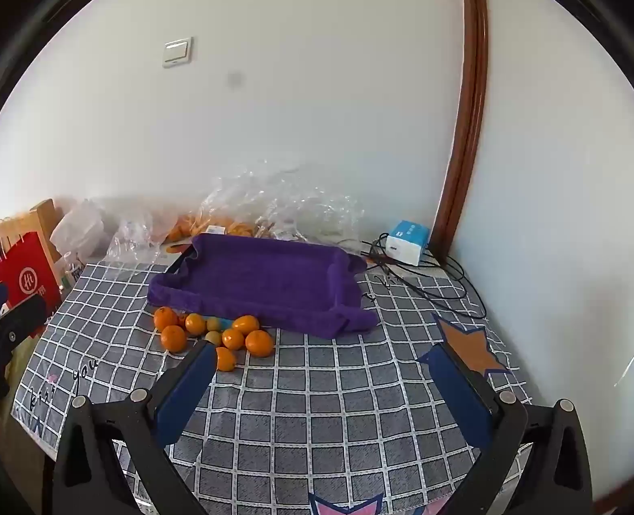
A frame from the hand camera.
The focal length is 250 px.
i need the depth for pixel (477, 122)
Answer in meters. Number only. 0.497
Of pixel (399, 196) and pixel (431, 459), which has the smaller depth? pixel (431, 459)
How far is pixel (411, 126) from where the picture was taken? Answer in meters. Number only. 0.574
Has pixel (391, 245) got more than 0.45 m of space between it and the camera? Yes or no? Yes.
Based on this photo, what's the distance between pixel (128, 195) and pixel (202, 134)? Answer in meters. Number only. 0.326
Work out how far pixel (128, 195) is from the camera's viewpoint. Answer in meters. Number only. 0.610
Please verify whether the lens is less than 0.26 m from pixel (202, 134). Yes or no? No.
